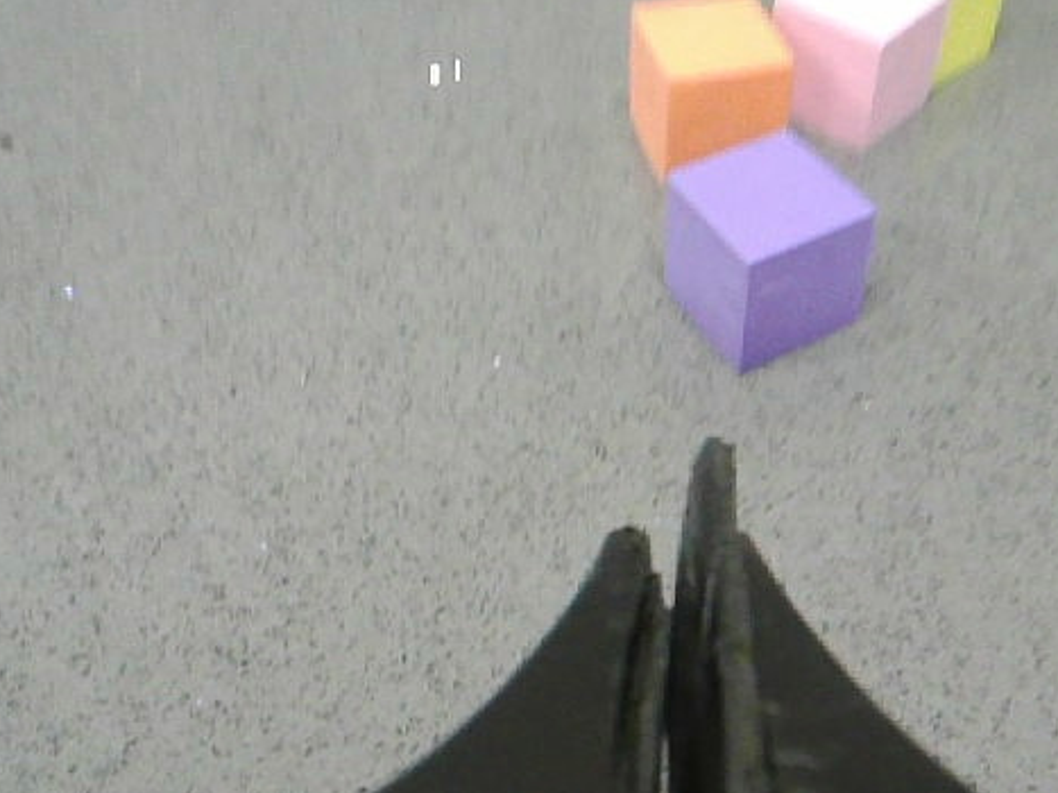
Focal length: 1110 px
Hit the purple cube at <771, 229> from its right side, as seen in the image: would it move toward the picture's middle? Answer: yes
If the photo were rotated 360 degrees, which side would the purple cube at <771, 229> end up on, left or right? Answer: right
